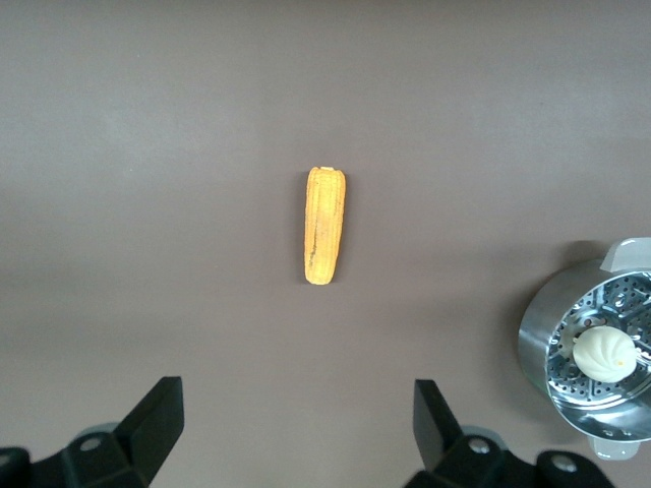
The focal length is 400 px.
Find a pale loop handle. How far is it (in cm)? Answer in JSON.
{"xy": [629, 253], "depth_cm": 49.0}
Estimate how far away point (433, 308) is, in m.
0.57
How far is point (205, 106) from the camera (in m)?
0.52
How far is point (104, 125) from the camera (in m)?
0.52
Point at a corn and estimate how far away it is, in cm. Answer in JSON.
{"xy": [327, 182], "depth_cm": 49.6}
